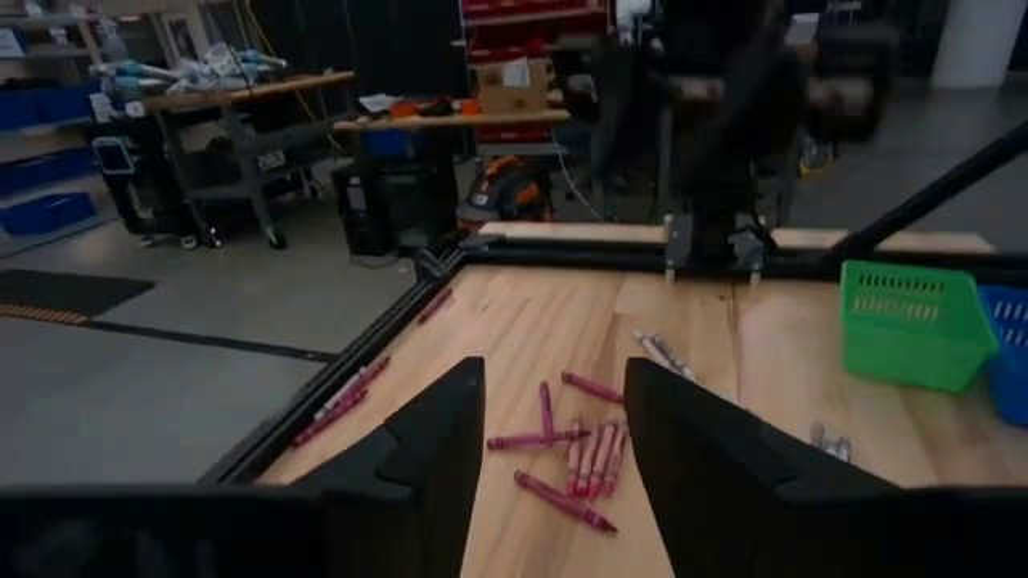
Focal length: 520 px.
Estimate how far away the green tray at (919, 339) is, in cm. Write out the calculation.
True span ~ 13.7 cm
Opposite edges: (842, 320), (994, 336)
Span in pixels = sqrt((994 - 842)**2 + (336 - 320)**2) = 153 px
Distance = focal length * true span / span in pixels = 520 * 13.7 / 153 = 46.6 cm
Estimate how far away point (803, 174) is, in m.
3.480
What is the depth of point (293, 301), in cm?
275.9
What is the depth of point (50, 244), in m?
4.093
